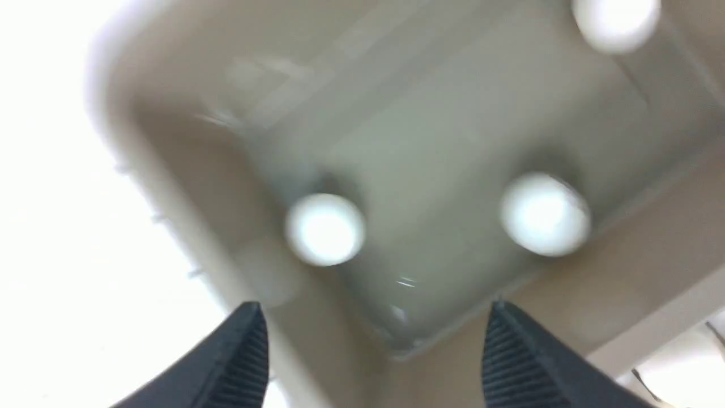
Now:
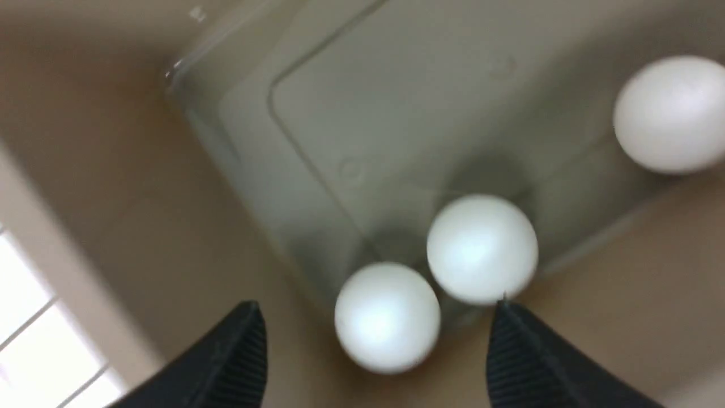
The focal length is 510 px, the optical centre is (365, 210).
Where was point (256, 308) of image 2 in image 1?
on the gripper
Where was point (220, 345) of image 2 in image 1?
on the gripper
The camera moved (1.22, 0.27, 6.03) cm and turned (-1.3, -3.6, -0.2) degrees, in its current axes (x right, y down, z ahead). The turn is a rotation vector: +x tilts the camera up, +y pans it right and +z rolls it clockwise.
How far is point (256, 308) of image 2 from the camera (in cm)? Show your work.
In image 1: it moves with the camera, so can't triangulate
Estimated depth ~ 11.0 cm
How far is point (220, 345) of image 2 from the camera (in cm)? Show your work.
In image 1: it moves with the camera, so can't triangulate
Estimated depth ~ 9.2 cm
